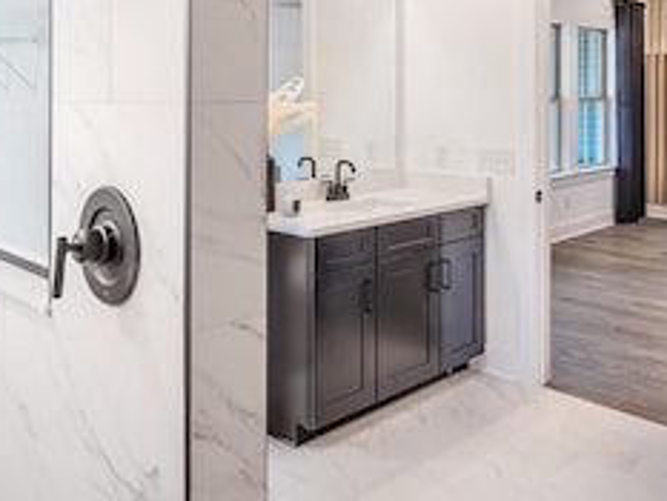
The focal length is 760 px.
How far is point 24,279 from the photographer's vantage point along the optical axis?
1529 mm

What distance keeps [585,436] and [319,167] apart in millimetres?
1787

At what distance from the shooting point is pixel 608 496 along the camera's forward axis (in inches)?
117

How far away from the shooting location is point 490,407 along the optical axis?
3757 millimetres

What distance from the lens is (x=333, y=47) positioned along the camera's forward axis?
4.00 meters

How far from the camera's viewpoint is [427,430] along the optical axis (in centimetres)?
351

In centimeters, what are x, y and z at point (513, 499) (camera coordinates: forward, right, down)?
(295, 66, 88)

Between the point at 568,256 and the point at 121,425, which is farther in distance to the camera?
the point at 568,256

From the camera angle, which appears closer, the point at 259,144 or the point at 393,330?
the point at 259,144

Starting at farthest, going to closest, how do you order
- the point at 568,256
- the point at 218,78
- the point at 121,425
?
the point at 568,256 → the point at 121,425 → the point at 218,78

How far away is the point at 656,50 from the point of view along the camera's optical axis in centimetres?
792

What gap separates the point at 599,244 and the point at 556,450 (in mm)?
4300

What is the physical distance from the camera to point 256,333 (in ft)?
3.81

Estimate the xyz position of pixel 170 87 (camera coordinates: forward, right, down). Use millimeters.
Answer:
(1038, -230, -234)

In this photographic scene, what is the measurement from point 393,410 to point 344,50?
1885 mm

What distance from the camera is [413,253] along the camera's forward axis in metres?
3.69

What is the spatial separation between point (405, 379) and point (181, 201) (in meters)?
2.85

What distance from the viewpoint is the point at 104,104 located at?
1195mm

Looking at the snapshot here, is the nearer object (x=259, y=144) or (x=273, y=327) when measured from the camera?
(x=259, y=144)

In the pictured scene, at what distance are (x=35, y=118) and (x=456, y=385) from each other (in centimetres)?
294

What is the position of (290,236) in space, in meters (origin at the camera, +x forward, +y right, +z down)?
(3.22, -0.18, -0.08)

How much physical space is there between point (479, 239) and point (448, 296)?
383 mm

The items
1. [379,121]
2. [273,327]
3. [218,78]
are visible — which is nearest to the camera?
[218,78]
